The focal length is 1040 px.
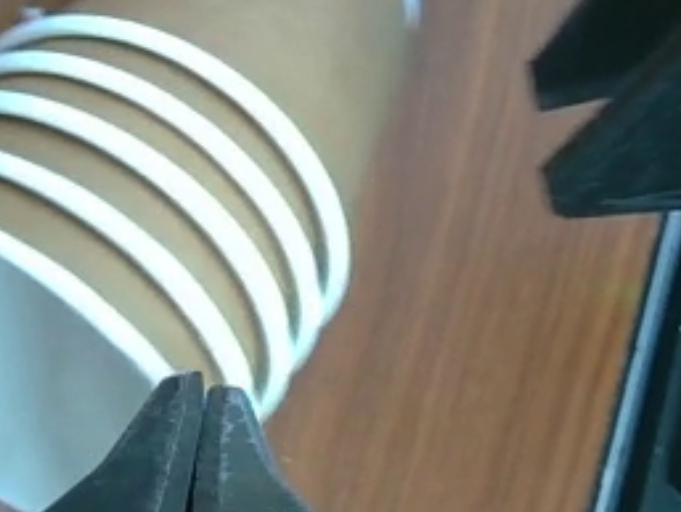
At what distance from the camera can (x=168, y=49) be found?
0.597 ft

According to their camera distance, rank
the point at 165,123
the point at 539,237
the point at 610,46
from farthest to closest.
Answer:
the point at 539,237 > the point at 610,46 > the point at 165,123

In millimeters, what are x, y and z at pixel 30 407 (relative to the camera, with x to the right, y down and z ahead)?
(-59, 29, 193)

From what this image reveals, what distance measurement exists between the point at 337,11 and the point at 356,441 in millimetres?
149

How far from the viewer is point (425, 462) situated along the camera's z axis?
1.129 ft

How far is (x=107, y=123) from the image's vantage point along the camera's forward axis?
0.167 meters

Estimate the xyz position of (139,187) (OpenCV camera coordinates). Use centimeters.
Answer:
(-3.3, -1.1, 16.8)

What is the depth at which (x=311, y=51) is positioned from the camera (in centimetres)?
20.6

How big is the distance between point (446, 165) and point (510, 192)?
0.039m

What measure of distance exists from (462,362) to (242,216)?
199 mm

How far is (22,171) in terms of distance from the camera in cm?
15.9

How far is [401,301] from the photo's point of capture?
1.119ft

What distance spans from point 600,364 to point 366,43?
0.809ft

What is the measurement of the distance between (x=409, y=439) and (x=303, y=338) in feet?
0.498

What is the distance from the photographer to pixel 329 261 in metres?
0.202

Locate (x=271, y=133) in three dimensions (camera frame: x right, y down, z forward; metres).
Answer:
(-0.013, -0.022, 0.185)

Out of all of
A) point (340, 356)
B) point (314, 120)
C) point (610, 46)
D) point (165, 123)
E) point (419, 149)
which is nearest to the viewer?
point (165, 123)

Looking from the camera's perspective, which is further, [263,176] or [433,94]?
[433,94]

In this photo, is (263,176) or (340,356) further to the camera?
(340,356)

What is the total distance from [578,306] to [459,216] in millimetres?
83

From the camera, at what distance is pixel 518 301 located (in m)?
0.391

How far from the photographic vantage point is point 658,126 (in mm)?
206
